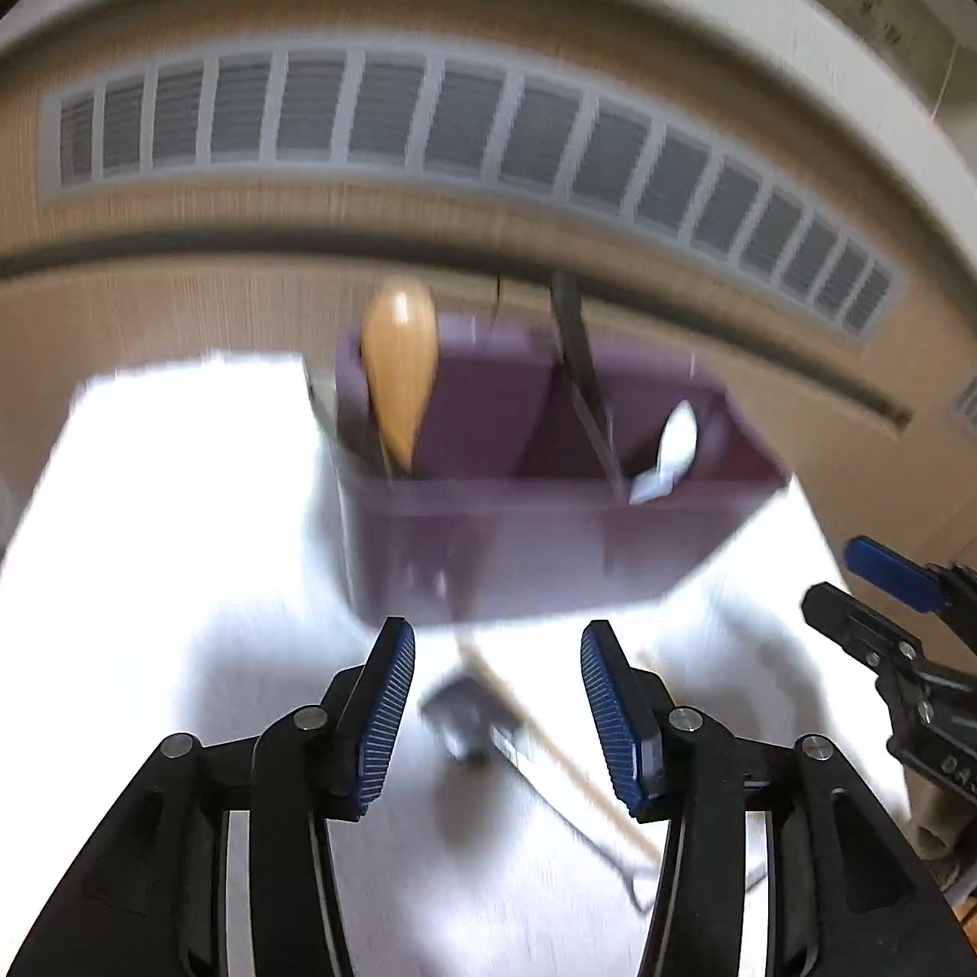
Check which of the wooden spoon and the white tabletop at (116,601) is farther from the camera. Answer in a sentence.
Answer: In terms of distance to the camera, between the wooden spoon and the white tabletop the larger belongs to the white tabletop.
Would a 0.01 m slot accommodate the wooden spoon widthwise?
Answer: No
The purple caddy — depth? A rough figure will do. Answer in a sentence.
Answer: From the viewpoint of this photo, the purple caddy is 0.16 m away.
